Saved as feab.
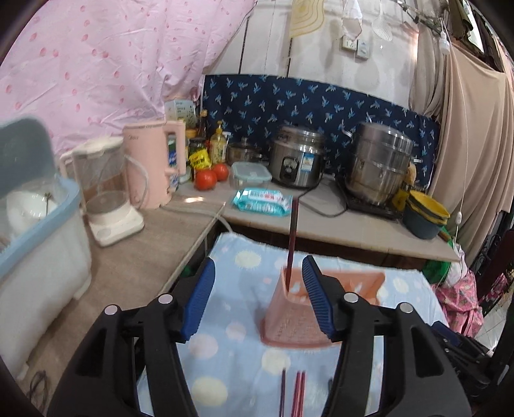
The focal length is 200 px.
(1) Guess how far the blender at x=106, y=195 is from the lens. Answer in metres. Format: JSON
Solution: {"answer_m": 0.365}
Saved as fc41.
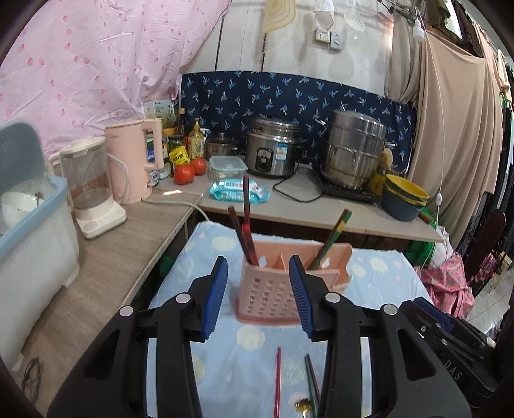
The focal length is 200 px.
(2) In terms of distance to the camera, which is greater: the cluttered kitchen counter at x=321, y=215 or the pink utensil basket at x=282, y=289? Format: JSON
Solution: {"answer": "cluttered kitchen counter"}
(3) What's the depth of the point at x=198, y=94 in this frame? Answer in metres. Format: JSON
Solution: {"answer_m": 0.984}
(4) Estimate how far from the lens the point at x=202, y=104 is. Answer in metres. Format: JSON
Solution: {"answer_m": 1.019}
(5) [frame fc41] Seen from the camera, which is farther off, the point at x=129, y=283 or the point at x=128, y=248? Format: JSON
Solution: {"answer": "point at x=128, y=248"}
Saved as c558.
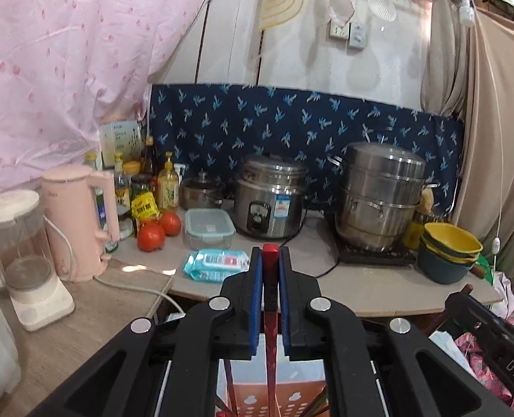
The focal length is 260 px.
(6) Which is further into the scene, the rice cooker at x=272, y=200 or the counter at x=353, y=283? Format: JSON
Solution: {"answer": "rice cooker"}
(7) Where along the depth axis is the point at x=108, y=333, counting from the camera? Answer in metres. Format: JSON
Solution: {"answer_m": 0.375}
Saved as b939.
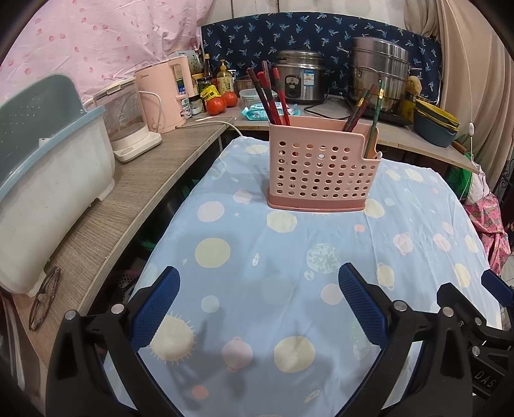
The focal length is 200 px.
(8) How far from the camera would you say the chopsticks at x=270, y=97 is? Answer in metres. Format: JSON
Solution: {"answer_m": 0.213}
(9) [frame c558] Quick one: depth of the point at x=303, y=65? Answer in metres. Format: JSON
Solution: {"answer_m": 0.997}
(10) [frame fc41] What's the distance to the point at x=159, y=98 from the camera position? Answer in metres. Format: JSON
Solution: {"answer_m": 0.861}
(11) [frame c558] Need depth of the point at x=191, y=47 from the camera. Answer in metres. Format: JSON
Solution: {"answer_m": 1.000}
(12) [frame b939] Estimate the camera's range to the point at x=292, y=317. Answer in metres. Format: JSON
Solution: {"answer_m": 0.207}
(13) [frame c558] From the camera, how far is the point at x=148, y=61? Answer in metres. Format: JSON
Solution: {"answer_m": 0.809}
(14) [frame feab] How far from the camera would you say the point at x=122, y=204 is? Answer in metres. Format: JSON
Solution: {"answer_m": 0.407}
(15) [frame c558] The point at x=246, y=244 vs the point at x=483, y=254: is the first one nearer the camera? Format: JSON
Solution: {"answer": true}
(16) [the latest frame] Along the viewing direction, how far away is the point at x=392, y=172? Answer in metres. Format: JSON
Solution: {"answer_m": 0.419}
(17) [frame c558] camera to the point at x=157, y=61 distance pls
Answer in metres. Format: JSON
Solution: {"answer_m": 0.882}
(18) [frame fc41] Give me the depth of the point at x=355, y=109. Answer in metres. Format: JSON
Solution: {"answer_m": 0.920}
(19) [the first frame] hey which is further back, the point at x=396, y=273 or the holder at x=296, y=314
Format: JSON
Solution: {"answer": "point at x=396, y=273"}
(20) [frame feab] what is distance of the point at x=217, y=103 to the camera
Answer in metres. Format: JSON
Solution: {"answer_m": 1.014}
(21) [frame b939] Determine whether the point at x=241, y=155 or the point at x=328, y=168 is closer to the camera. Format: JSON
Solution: {"answer": "point at x=328, y=168"}
